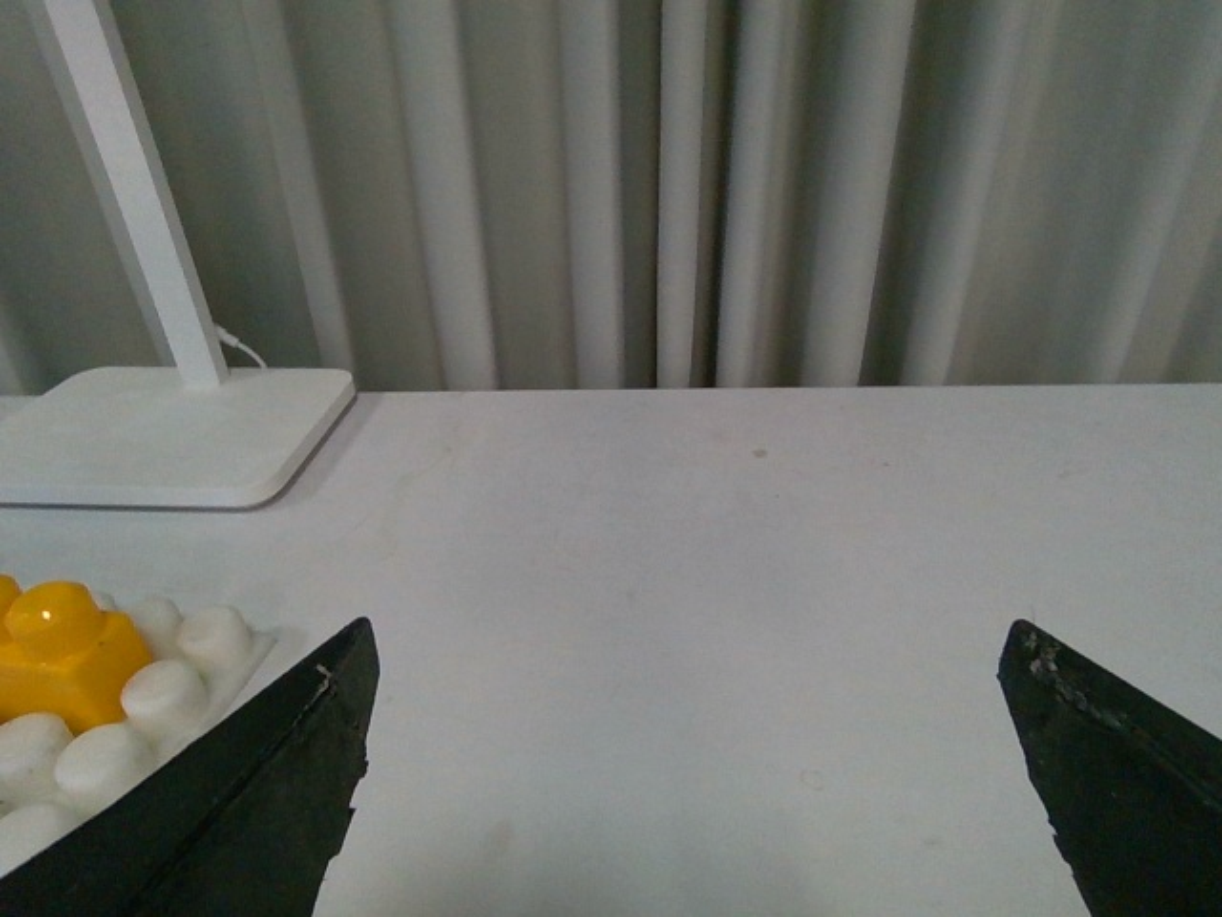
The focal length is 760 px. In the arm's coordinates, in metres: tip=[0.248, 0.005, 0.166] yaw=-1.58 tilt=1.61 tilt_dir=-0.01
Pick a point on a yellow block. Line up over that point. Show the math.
Yellow block: at (58, 640)
Spot straight below the gripper: below the image
Error right in the image ≈ -0.215 m
Error up in the image ≈ 0.134 m
Image right, in the arm's axes = (cos(yaw), sin(yaw)) = (cos(-1.58), sin(-1.58)) = (-0.009, -1.000)
Image up, in the arm's axes = (-sin(yaw), cos(yaw)) = (1.000, -0.009)
Move = error right · image right + error up · image up = -0.215 · (-0.009, -1.000) + 0.134 · (1.000, -0.009) = (0.136, 0.214) m
Target = tip + move = (0.248, 0.005) + (0.136, 0.214) = (0.384, 0.219) m
Distance to move = √(0.136² + 0.214²) = 0.254 m
Lined up before moving (within 0.02 m)? 0.254 ≥ 0.02, so no
